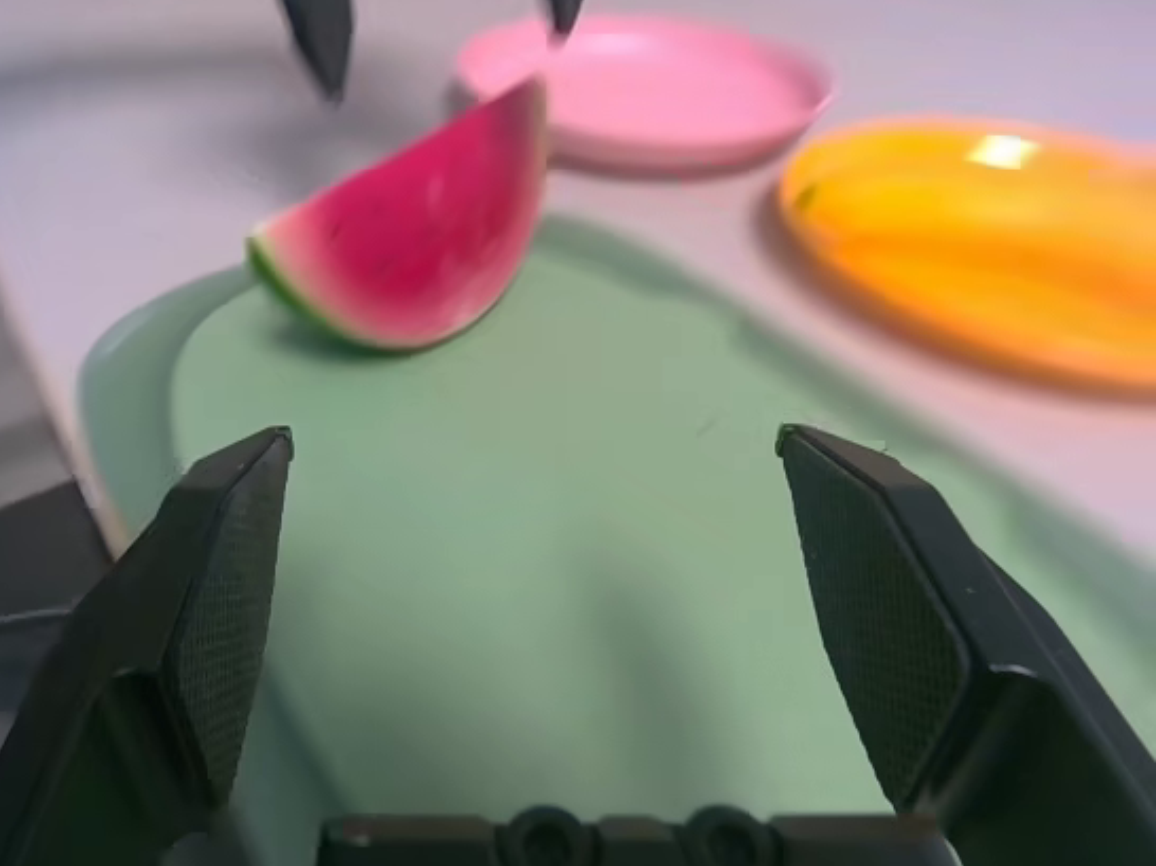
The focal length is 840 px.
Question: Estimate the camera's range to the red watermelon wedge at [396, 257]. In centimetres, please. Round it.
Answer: The red watermelon wedge at [396, 257] sits about 24 centimetres away.

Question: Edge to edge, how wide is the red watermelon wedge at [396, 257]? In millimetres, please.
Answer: I'd say 56 millimetres.

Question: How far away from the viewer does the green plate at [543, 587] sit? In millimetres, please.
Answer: About 190 millimetres.

